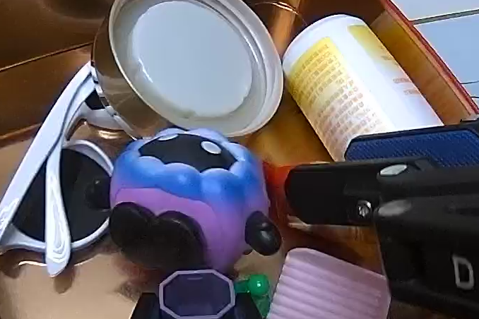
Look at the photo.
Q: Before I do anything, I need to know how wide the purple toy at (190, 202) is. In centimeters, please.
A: 4.8 centimetres
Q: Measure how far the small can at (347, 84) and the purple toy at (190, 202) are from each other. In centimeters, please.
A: 8.4 centimetres
